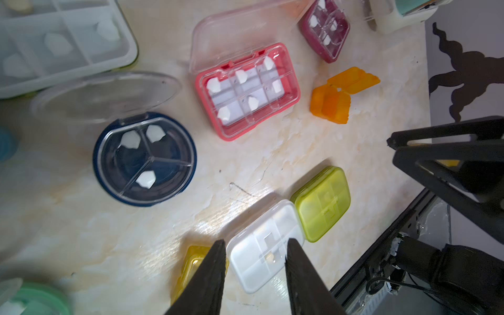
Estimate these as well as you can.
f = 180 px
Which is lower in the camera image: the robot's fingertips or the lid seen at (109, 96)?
the robot's fingertips
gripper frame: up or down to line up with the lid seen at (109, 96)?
up
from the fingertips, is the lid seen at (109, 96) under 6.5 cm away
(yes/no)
no
